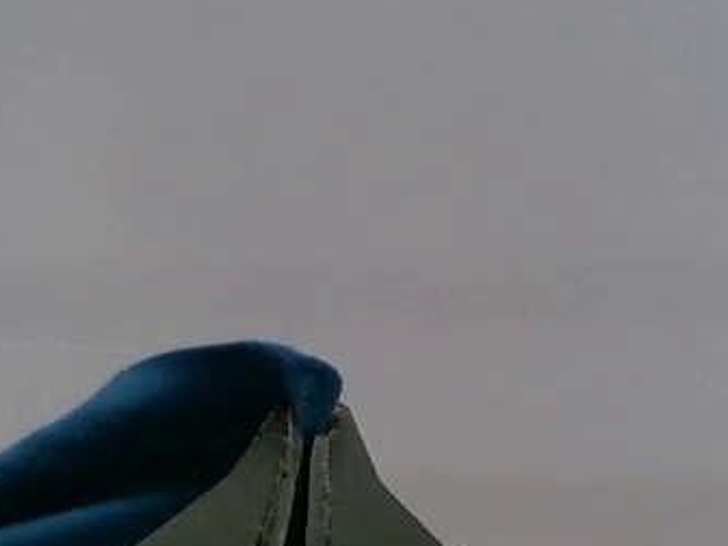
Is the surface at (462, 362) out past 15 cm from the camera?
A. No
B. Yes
B.
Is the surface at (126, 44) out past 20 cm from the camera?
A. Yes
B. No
A.
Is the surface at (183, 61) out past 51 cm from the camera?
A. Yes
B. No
B.
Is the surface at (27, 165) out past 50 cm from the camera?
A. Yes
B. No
B.
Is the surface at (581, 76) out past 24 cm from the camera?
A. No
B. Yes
B.
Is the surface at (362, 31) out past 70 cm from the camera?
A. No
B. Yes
A.
